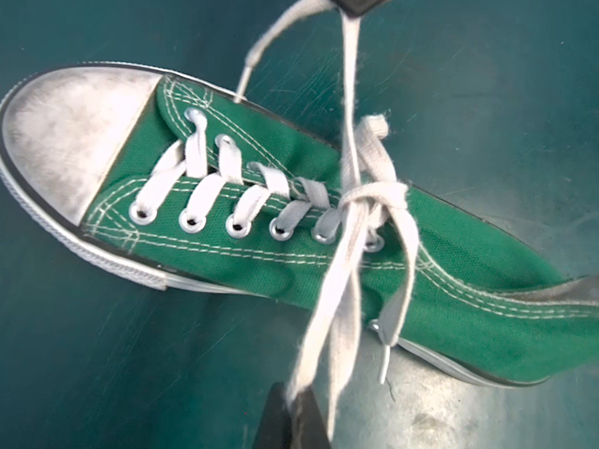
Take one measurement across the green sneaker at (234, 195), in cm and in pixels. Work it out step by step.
Real size ≈ 23.1 cm
Edges: (41, 73), (533, 383)
Size in the image = √((533 - 41)² + (383 - 73)²) = 582 px
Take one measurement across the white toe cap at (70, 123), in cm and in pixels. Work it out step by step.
Real size ≈ 4.6 cm
Edges: (15, 92), (119, 151)
Size in the image = √((119 - 15)² + (151 - 92)²) = 120 px
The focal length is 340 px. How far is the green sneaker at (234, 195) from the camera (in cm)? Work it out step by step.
Depth = focal length × real size / size in the image = 340 × 23.1 / 582 = 13.5 cm
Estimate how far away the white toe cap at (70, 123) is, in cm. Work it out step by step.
Depth = focal length × real size / size in the image = 340 × 4.6 / 120 = 13.0 cm
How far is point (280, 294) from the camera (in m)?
0.133
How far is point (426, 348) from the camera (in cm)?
14.4
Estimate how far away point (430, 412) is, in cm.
16.1
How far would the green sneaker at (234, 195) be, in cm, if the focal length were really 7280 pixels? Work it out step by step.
Depth = focal length × real size / size in the image = 7280 × 23.1 / 582 = 288.9 cm
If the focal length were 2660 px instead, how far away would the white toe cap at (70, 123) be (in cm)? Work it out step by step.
Depth = focal length × real size / size in the image = 2660 × 4.6 / 120 = 102.0 cm
